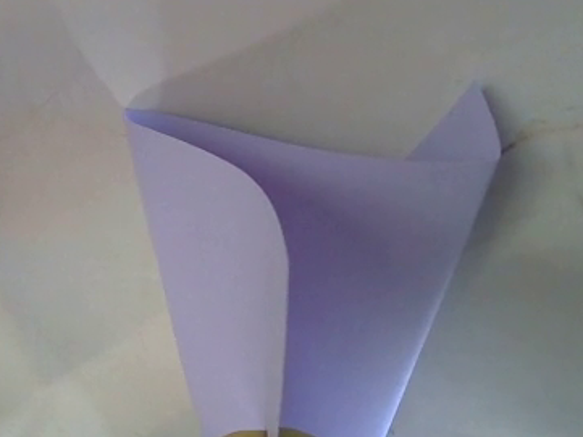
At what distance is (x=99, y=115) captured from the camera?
14.2 centimetres

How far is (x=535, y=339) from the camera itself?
88mm

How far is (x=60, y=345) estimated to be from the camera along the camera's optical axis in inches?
8.94

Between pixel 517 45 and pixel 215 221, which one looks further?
pixel 215 221

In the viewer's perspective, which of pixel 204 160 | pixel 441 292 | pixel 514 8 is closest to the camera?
pixel 514 8

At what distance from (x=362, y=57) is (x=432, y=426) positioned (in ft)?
0.207

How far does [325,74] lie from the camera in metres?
0.094

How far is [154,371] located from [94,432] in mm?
85

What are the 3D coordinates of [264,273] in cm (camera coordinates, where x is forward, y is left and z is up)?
(11.8, 0.5, -1.0)

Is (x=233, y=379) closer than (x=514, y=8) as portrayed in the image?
No

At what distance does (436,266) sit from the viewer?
91mm

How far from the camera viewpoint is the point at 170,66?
0.385 feet

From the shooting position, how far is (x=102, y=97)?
13.8 cm

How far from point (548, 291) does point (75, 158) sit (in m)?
0.118

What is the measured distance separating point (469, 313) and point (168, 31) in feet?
0.231

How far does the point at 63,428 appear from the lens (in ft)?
0.891

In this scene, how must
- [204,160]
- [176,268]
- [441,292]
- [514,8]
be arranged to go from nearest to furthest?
1. [514,8]
2. [441,292]
3. [204,160]
4. [176,268]

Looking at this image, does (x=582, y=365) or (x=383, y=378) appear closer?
(x=582, y=365)

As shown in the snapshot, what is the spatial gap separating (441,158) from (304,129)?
24 millimetres

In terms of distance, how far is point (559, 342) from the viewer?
0.281 feet

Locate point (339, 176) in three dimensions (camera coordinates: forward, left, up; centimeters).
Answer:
(9.6, -0.7, 0.6)

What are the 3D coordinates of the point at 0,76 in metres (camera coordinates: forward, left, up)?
(0.169, 0.079, 0.039)

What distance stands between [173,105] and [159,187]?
1.9 cm
